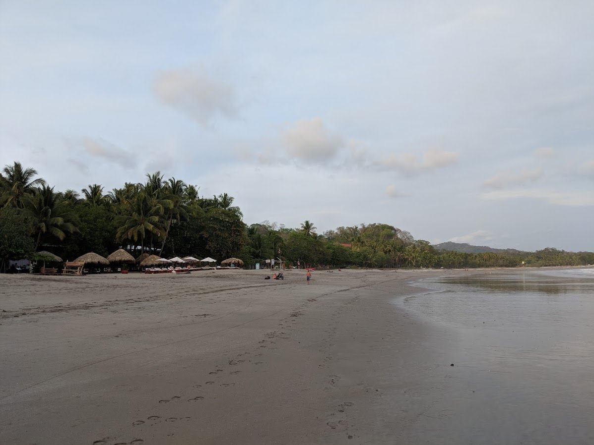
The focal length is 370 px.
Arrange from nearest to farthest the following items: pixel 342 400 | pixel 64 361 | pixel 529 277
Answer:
pixel 342 400, pixel 64 361, pixel 529 277

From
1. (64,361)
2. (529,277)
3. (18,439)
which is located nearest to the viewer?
(18,439)

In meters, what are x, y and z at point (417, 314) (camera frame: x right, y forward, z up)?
(4.32, 13.34, -3.31)

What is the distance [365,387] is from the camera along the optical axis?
536cm

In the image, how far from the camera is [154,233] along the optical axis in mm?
40899

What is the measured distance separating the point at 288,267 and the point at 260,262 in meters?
6.81

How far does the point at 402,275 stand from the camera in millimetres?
56002

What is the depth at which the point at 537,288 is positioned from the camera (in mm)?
26223

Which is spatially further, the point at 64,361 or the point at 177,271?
the point at 177,271

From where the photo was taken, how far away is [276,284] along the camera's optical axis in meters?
26.3

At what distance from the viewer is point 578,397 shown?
512 cm

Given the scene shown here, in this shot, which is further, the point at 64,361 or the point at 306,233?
the point at 306,233

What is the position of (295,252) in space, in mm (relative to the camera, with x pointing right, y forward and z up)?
(-256, 68059, -5538)

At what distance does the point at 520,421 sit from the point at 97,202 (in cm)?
5413

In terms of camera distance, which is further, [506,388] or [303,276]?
[303,276]

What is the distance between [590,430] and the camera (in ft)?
13.5

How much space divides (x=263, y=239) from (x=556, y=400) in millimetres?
63160

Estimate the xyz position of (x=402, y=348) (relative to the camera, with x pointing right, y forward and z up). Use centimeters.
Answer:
(224, 789, -269)

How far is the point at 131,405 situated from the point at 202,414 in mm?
888

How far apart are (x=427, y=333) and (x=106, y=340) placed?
294 inches

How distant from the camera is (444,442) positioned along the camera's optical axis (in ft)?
12.4

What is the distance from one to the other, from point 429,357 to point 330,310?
6410 mm

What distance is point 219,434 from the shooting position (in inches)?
146
